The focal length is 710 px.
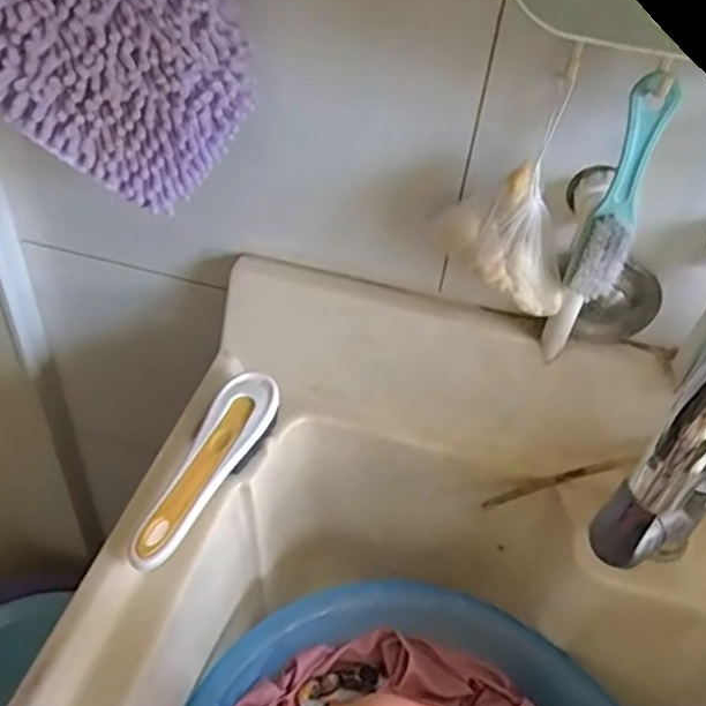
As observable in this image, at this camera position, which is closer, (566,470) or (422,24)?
(422,24)

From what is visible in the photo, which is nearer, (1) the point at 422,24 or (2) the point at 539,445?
(1) the point at 422,24

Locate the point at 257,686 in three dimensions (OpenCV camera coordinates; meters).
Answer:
(-0.077, 0.271, 0.570)

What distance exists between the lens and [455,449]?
0.624 metres

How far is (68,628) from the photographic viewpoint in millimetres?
454

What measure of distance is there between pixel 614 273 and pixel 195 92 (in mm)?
315

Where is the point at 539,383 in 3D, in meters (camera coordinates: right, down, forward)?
(0.158, 0.026, 0.605)

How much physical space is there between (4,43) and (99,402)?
0.555 meters

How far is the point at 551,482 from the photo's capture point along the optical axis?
1.983 feet

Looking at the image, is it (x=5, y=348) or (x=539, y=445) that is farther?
(x=5, y=348)

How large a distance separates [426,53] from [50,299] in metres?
0.490

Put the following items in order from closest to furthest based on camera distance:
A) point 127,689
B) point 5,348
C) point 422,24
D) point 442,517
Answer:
point 127,689
point 422,24
point 442,517
point 5,348

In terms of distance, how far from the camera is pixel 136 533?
1.642ft

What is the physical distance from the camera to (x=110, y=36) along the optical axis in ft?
1.436

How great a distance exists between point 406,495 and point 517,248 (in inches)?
10.66

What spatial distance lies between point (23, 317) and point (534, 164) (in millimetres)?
590

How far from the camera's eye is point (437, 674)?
61.2 centimetres

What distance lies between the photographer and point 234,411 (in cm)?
58.1

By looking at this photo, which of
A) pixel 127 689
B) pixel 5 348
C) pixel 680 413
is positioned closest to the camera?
pixel 680 413

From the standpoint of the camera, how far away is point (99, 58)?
447mm

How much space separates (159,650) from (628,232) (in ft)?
1.397

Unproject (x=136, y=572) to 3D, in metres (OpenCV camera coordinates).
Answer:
(-0.150, 0.152, 0.486)

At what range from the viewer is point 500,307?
615mm
